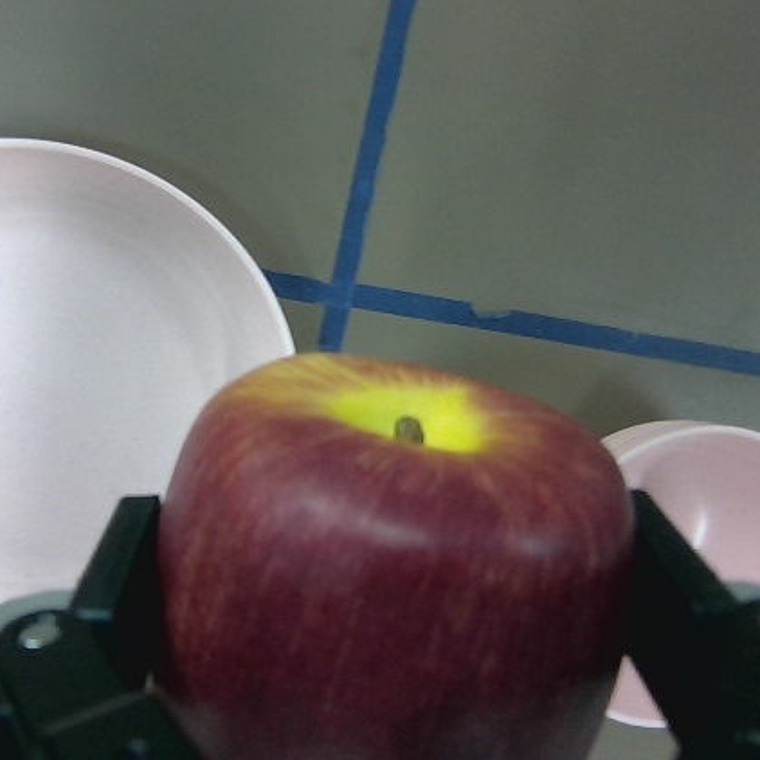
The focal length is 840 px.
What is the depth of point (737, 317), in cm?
35.5
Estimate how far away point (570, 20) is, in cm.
32.3
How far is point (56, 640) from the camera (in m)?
0.10
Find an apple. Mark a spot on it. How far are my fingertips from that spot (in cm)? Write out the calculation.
Where the fingertips would meet: pixel (379, 529), depth ~ 15.9 cm
Apple: pixel (395, 544), depth ~ 10.4 cm
Ahead = object depth - fingertip depth = 10.4 - 15.9 = -5.5 cm
Right of the fingertips ~ -0.2 cm
Down from the fingertips ~ -1.1 cm
Total distance = sqrt(ahead**2 + right**2 + down**2) = sqrt((-5.5)**2 + (-0.2)**2 + (-1.1)**2) = 5.6 cm
